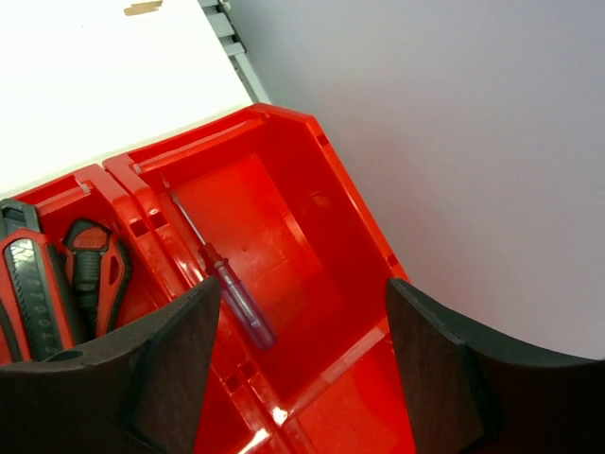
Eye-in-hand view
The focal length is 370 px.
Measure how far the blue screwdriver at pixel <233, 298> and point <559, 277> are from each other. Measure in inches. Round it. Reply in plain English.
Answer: About 8in apart.
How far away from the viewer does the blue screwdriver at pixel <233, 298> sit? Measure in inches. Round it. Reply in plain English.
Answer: Depth: 10in.
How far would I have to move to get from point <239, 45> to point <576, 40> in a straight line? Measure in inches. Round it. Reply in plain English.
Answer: Just about 10in.
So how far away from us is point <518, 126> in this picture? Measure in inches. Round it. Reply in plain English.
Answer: 8in.
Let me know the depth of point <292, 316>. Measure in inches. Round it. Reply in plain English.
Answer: Close to 11in.
